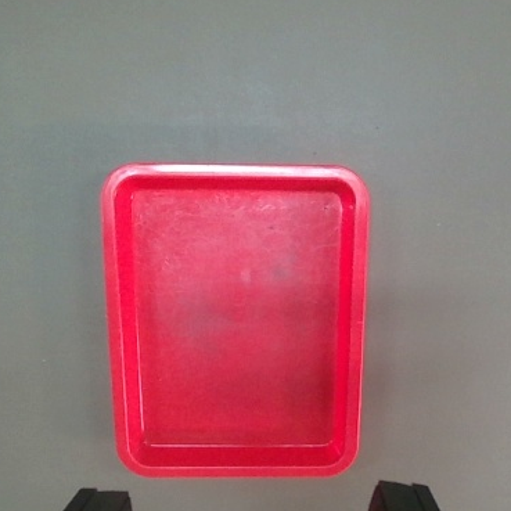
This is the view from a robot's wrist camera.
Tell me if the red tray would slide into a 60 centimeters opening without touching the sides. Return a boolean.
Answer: true
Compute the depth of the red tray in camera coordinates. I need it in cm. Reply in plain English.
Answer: In this image, the depth of the red tray is roughly 57.0 centimeters.
